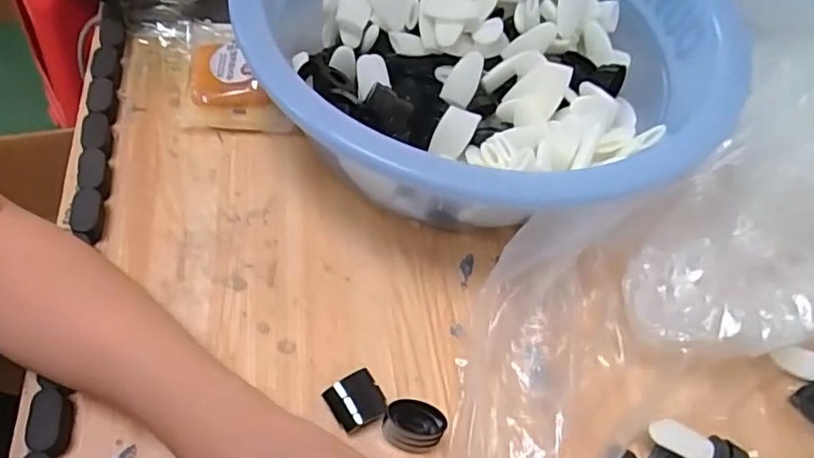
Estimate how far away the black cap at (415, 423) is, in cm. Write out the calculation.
Endpoints: (381, 424), (448, 424)
Physical size ~ 3.9 cm
Size in the image = 448 - 381 = 67 px
Focal length ~ 570 px
Distance = focal length * physical size / size in the image = 570 * 3.9 / 67 = 33.2 cm
